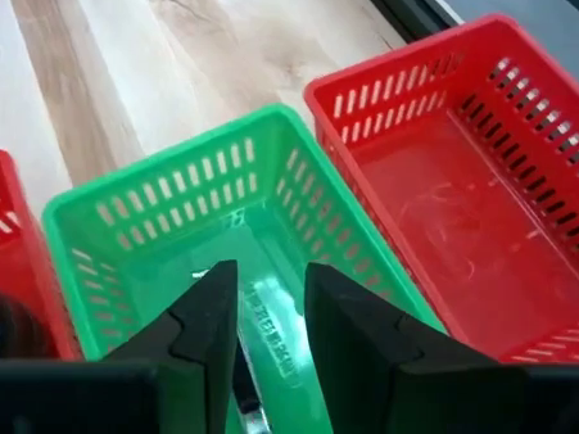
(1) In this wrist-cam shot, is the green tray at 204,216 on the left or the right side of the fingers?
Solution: left
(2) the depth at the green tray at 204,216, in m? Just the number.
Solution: 0.211
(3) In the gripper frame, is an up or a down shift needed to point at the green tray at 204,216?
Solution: down
